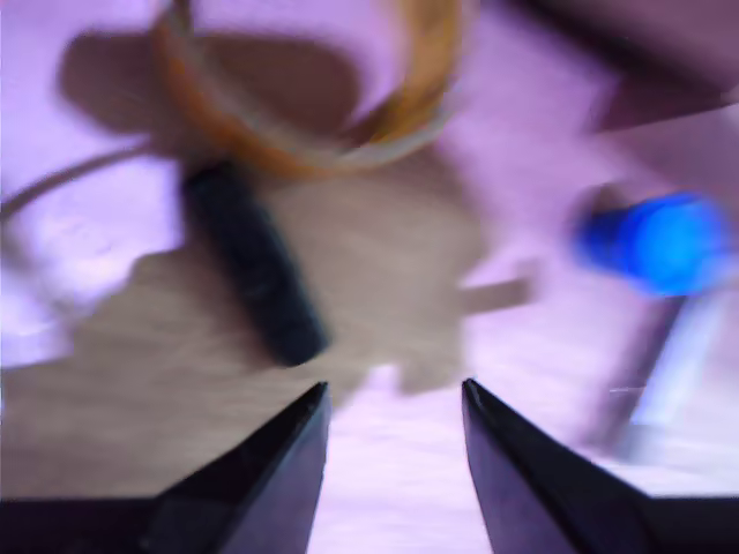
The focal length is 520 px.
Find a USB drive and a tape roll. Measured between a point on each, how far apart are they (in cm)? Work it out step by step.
USB drive: at (254, 264), depth ≈ 16.7 cm
Tape roll: at (313, 104), depth ≈ 18.1 cm
Difference across the image ≈ 5.9 cm
Depth difference = 18.1 - 16.7 = 1.4 cm
Straight-line distance = √(difference across the image² + depth difference²) = √(5.9² + 1.4²) = 6.1 cm
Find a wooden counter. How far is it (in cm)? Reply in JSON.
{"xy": [381, 462], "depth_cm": 20.3}
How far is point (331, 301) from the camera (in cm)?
19.0
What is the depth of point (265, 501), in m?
0.09
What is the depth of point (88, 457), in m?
0.16
